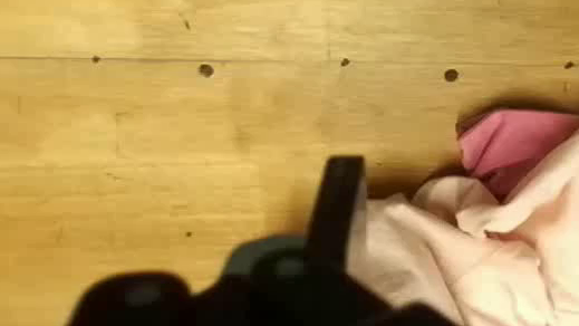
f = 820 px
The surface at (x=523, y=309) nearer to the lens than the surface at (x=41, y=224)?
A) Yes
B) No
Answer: A) Yes
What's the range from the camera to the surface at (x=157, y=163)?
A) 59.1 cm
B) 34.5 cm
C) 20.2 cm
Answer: A) 59.1 cm
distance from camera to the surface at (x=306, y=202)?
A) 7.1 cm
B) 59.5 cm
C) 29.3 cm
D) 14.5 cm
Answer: B) 59.5 cm
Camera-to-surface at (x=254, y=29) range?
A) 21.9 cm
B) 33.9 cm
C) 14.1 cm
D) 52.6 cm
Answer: D) 52.6 cm
